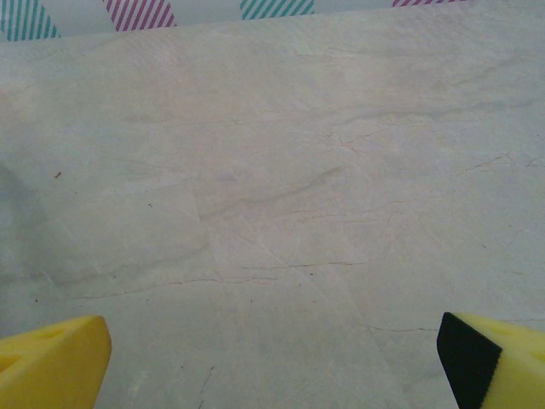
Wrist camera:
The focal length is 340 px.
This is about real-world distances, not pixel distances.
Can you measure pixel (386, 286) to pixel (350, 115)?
Approximately 0.14m.
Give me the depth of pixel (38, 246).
Approximately 0.21m.
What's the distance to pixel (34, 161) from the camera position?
Approximately 0.27m.
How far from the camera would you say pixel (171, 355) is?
Approximately 0.16m.
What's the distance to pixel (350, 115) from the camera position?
Approximately 0.25m.
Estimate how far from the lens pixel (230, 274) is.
Approximately 0.18m.
